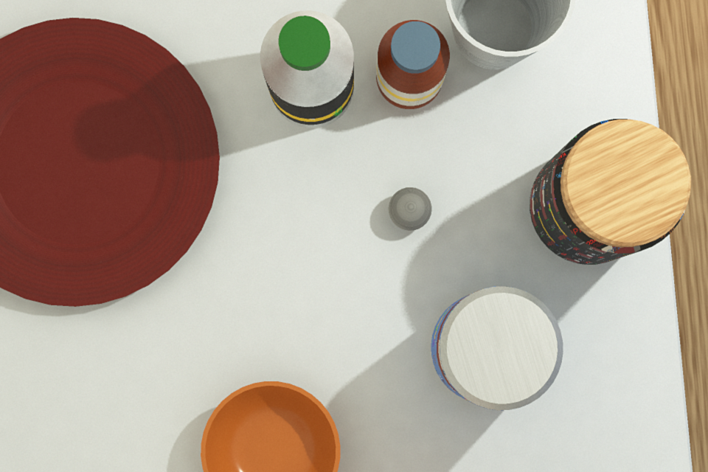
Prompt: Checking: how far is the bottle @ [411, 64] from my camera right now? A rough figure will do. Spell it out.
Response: Eight hundred ninety-one millimetres

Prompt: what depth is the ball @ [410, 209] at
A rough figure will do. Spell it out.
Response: Nine hundred fifty-eight millimetres

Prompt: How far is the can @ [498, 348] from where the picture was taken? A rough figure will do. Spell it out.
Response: Eight hundred seventy millimetres

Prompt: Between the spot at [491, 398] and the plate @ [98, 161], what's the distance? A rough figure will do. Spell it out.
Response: Three hundred sixteen millimetres

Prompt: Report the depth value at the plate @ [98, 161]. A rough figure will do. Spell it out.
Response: Nine hundred eighty-six millimetres

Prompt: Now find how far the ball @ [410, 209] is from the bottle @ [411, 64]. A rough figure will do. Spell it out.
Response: One hundred ten millimetres

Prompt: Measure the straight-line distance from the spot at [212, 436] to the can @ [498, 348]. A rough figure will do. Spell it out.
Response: Two hundred seven millimetres

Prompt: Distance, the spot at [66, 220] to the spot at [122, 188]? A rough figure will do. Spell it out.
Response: Forty-three millimetres

